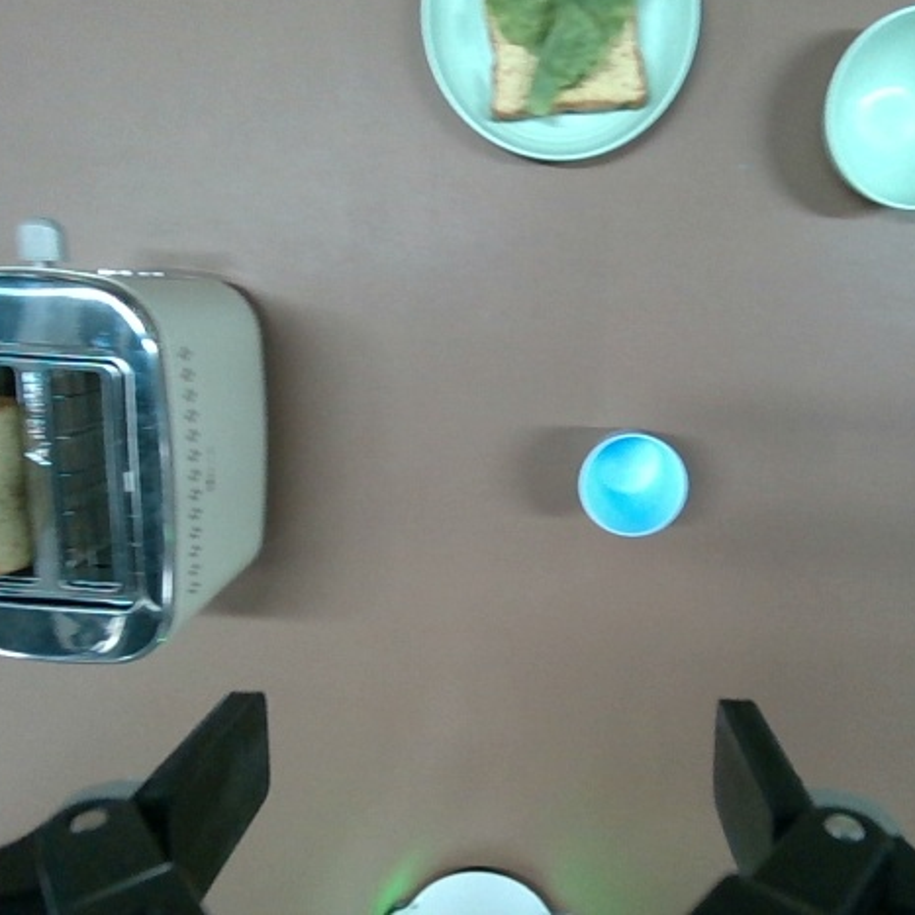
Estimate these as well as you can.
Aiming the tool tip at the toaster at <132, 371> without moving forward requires 23.5 centimetres to the left and 8.6 centimetres up.
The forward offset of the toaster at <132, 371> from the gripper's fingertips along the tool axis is 29.7 centimetres.
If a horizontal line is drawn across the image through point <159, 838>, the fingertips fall above it.
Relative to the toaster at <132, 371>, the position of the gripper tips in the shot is lower.
